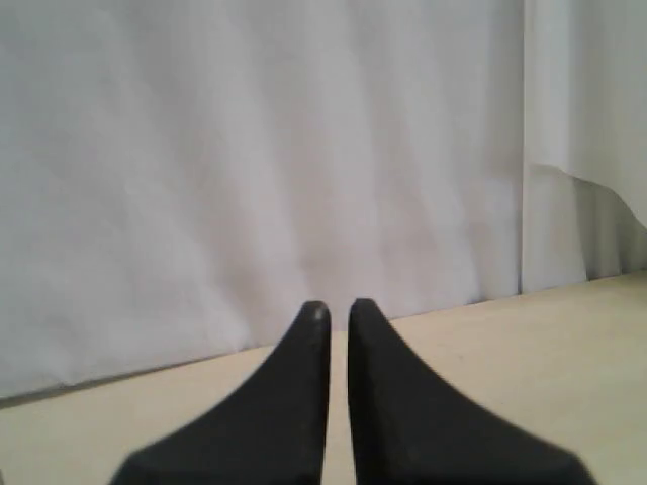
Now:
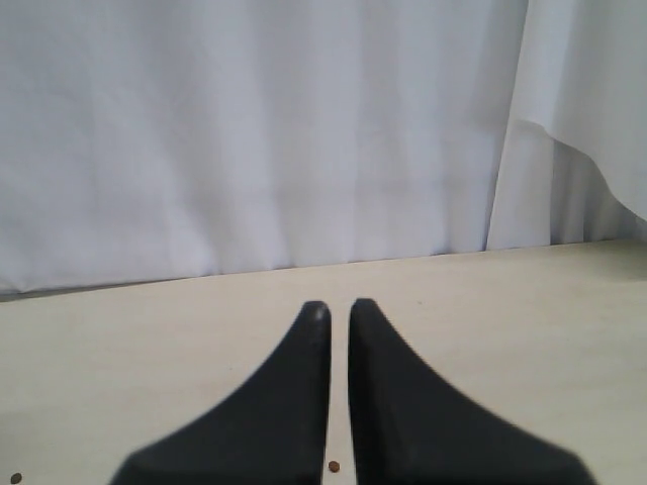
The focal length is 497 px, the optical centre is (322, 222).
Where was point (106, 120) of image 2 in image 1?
[136, 211]
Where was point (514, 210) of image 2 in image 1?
[543, 250]
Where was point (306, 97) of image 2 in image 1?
[321, 166]
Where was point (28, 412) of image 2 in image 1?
out of view
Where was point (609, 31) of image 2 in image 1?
[608, 68]
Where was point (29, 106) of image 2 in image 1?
[65, 207]
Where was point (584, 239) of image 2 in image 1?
[622, 271]
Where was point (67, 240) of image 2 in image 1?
[107, 330]
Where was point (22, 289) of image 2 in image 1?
[69, 383]
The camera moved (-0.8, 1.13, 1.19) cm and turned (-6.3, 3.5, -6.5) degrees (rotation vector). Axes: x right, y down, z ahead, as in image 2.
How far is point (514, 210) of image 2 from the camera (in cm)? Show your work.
Same point in image 1: (543, 250)
Lens distortion: small
Corrected for the turn = (543, 250) rotated by (6.3, -3.5, 6.5) degrees = (506, 218)
Shift in x = 506 − 514 = -8 px, too small to triangulate
Depth ≈ 73.7 cm
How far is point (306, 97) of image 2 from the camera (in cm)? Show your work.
Same point in image 1: (321, 166)
Lens distortion: small
Corrected for the turn = (321, 166) rotated by (6.3, -3.5, 6.5) degrees = (300, 108)
Shift in y = 108 − 97 = 11 px
Pixels from centre = 108 − 222 = -114 px
Depth = (focal length × move down − pixels from centre × move ahead) ÷ shift = (497 × 1.13 − (-114) × 1.19) ÷ 11 = (561.61 − (-135.66)) ÷ 11 = 697.27 ÷ 11 = 63.4 cm
